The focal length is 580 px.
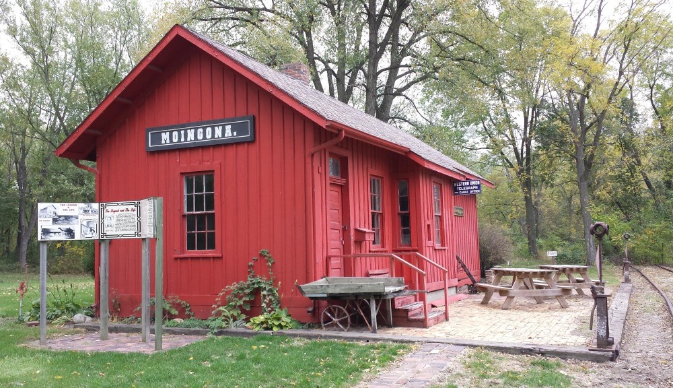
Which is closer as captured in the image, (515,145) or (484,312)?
(484,312)

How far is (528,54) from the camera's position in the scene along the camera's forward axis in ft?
81.5

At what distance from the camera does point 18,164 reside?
3603cm

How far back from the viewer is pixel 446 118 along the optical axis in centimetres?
3384

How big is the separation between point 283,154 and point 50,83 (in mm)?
25801

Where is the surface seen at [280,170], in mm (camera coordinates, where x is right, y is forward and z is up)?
(-942, 9781, 394)

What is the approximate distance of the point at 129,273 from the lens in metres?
10.9

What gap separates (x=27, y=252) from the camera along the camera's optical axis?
127 ft

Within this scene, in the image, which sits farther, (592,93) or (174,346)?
(592,93)

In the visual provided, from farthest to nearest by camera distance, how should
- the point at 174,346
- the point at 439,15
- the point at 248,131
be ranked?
the point at 439,15 > the point at 248,131 > the point at 174,346

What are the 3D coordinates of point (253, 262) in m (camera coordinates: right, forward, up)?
(-1.42, 9.88, -1.17)

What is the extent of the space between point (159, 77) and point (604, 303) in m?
8.45

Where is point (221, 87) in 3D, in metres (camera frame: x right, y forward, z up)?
(-2.07, 10.39, 1.91)

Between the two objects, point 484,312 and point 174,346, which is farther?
point 484,312

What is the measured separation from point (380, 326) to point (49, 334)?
18.2 ft

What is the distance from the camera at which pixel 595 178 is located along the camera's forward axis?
32188mm

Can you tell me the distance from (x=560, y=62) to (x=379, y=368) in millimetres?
20990

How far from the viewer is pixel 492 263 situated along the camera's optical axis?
62.4 feet

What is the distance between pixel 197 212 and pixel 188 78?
2.51 m

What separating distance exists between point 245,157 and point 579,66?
18806 mm

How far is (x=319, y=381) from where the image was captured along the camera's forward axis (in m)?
6.07

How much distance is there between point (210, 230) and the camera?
10391 mm

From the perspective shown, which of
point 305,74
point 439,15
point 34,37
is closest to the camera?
point 305,74
